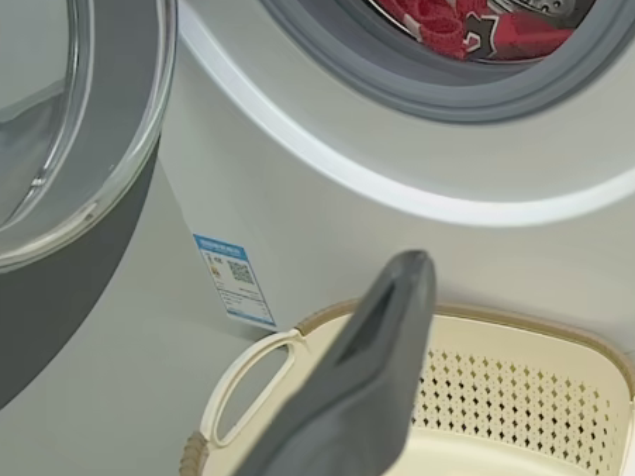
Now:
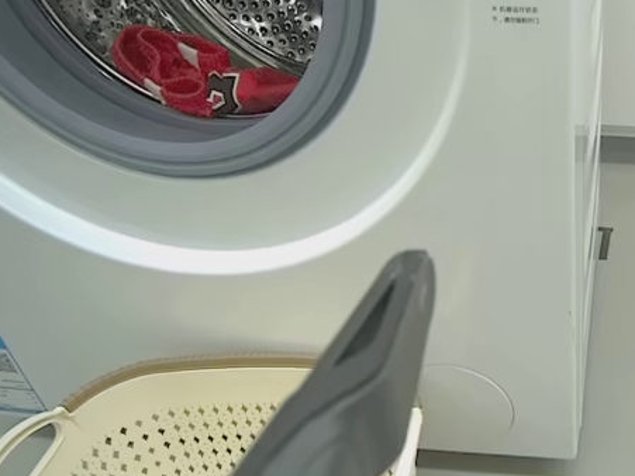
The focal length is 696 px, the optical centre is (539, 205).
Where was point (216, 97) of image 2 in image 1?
[471, 40]
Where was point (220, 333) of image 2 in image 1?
[445, 278]
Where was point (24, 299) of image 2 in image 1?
[269, 217]
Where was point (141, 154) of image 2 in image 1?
[398, 91]
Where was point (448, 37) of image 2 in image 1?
out of view
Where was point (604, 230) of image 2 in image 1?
out of view
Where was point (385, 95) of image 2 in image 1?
out of view
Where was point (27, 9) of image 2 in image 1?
out of view
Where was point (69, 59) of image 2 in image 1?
out of view
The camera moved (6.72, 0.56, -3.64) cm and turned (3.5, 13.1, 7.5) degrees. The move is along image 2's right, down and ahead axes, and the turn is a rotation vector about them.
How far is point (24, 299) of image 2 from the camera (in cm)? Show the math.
Same point in image 1: (269, 217)
Lens distortion: too large to triangulate
Depth ≈ 54.1 cm
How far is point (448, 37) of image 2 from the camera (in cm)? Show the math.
Same point in image 1: out of view, so can't triangulate
Depth ≈ 40.8 cm
